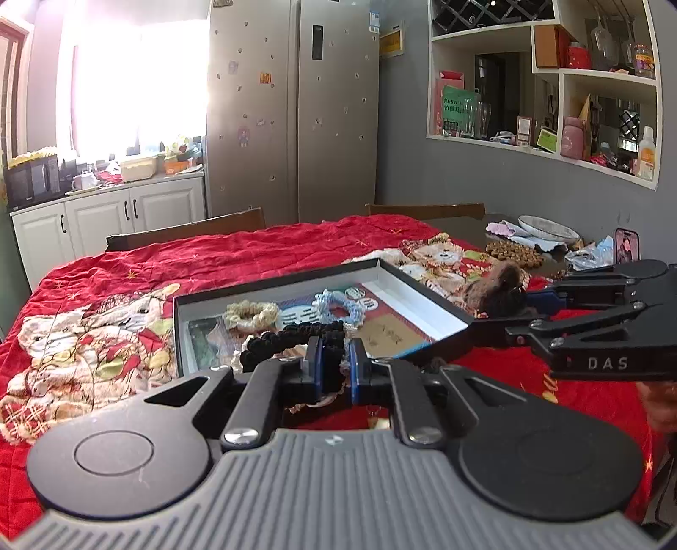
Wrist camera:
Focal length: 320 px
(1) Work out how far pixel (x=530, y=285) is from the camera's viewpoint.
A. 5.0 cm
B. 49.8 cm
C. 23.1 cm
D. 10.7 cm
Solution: B
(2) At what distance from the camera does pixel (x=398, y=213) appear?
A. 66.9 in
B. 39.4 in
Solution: B
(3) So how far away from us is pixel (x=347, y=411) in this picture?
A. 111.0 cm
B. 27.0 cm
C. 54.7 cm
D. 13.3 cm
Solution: B
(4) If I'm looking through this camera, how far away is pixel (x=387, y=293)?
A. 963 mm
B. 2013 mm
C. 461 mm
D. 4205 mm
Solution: C
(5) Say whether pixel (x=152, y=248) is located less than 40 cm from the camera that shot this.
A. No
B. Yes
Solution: A
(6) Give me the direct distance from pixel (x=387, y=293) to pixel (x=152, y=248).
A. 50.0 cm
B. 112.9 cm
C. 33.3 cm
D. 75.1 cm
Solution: A
